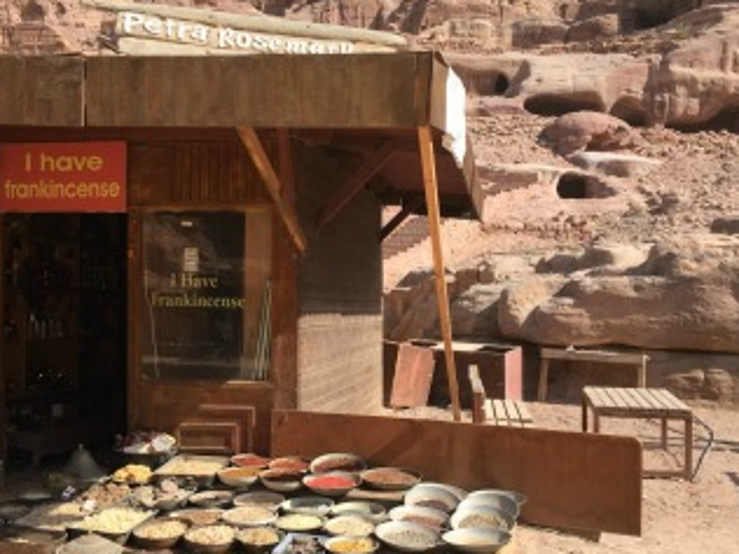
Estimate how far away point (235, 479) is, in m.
5.883
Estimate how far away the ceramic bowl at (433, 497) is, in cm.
560.5
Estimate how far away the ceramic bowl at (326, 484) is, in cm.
577.3
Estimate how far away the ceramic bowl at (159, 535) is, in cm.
497.7
